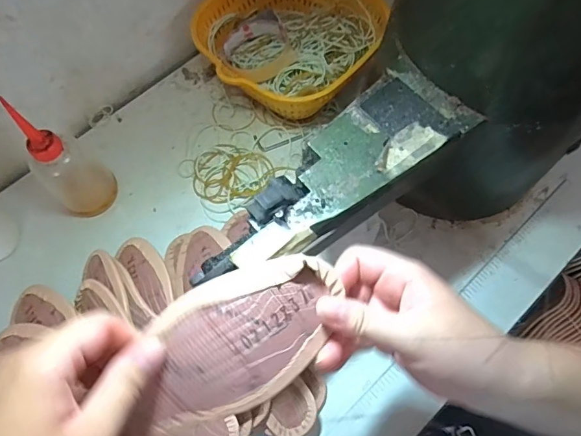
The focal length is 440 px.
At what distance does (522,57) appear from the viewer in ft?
0.96

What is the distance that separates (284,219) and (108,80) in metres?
0.36

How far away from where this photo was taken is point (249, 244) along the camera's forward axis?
31.7 centimetres

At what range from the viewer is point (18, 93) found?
18.80 inches

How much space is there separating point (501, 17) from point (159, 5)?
39.7 cm

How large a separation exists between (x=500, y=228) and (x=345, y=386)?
255 millimetres

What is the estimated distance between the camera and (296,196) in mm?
331

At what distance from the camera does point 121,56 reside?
0.55 metres

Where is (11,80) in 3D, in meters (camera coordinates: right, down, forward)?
(-0.284, -0.140, 0.464)

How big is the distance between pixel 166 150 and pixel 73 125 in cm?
11.6

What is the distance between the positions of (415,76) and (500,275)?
0.842 feet

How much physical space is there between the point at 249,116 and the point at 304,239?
29.3 centimetres

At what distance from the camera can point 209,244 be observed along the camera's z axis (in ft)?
1.56

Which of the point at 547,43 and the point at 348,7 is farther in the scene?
the point at 348,7

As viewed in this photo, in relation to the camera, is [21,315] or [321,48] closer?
[21,315]

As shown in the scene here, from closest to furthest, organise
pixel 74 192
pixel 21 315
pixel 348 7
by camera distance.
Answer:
pixel 21 315 < pixel 74 192 < pixel 348 7

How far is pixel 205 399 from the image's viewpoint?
0.840ft

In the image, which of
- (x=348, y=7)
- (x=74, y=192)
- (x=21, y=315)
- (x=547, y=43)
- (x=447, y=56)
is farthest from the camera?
(x=348, y=7)

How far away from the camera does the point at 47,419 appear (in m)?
0.20

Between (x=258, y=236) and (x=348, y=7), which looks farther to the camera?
(x=348, y=7)

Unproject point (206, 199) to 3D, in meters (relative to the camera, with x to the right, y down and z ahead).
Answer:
(-0.100, -0.022, 0.531)

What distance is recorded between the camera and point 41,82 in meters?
0.49

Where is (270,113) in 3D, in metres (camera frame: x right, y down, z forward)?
(-0.026, -0.133, 0.573)
